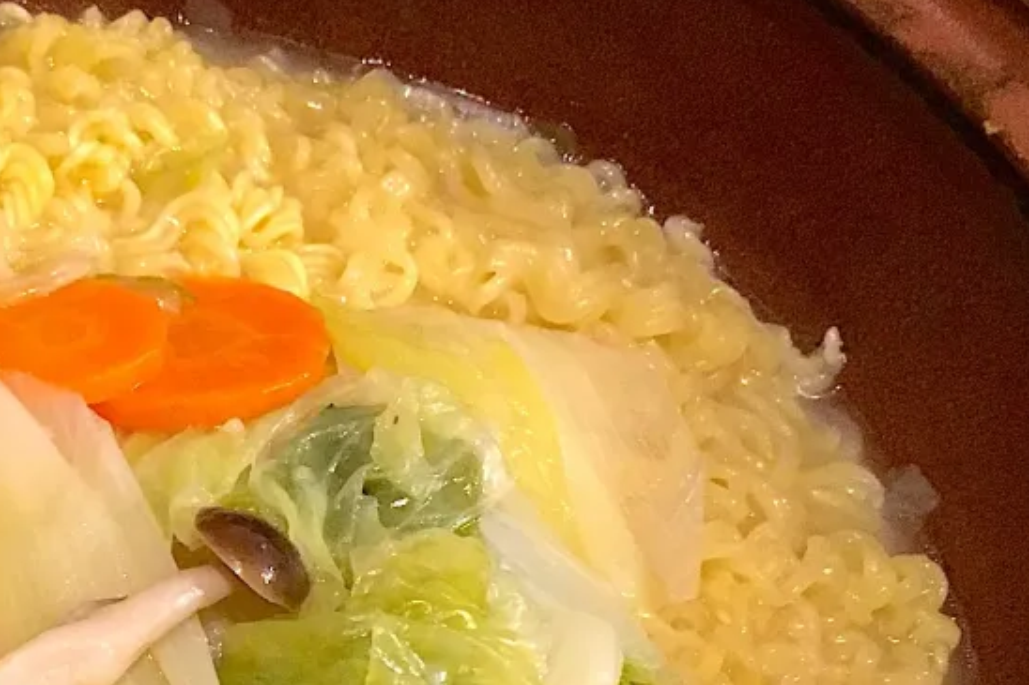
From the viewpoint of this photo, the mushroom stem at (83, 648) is 33 centimetres away.
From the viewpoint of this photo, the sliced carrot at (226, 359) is 37 centimetres away.
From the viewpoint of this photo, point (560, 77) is 43 centimetres away.
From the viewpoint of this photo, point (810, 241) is 42 centimetres away.
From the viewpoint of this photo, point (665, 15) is 41 centimetres away.
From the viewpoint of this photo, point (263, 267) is 40 centimetres away.
